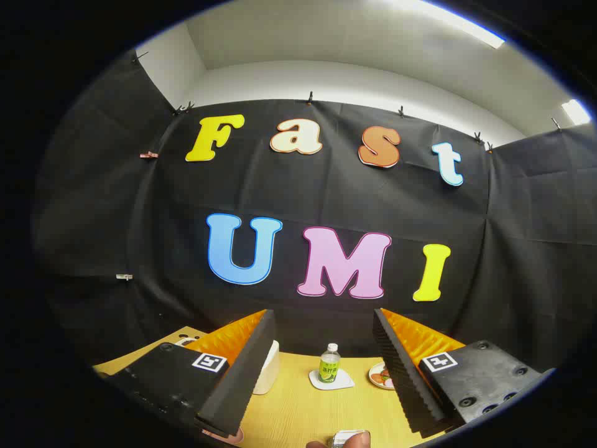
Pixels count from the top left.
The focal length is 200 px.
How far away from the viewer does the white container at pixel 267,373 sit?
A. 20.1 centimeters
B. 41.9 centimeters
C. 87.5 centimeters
B
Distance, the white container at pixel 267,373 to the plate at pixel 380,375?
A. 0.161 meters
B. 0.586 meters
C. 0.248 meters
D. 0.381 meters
D
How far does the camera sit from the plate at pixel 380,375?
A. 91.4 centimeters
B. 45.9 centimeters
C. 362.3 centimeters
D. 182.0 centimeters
B
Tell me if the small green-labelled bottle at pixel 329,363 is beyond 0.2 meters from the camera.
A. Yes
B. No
A
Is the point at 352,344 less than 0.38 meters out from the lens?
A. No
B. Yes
A
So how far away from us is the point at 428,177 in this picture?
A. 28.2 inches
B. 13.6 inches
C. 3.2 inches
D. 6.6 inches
A
